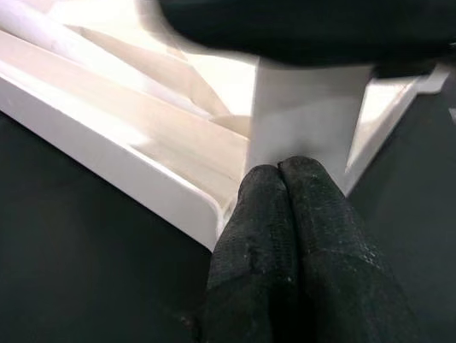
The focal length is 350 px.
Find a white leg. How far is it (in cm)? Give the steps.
Position in the image: (306, 110)
Edge pixels: (254, 107), (355, 127)
Span in the image = √((355 − 254)² + (127 − 107)²) = 103 px
Actual span ≈ 3.4 cm
Distance from the camera = focal length × actual span ÷ span in the image = 350 × 3.4 ÷ 103 = 11.6 cm
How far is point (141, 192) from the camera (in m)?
0.182
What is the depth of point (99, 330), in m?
0.142
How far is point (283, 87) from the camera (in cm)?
10.5
